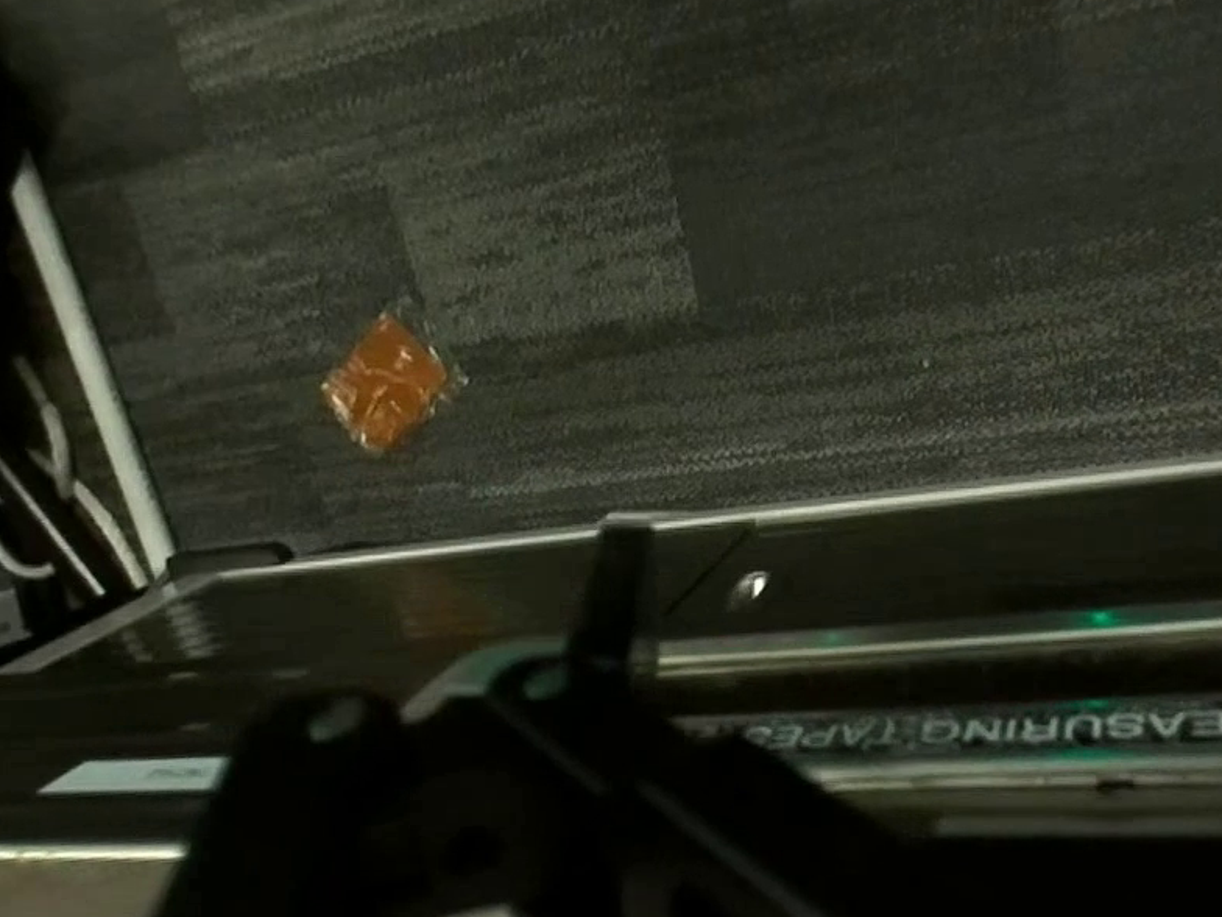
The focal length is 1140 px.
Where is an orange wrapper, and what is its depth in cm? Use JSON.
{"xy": [385, 384], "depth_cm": 127.3}
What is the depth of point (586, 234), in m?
1.146
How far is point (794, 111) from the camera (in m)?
1.057
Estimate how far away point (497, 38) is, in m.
1.123
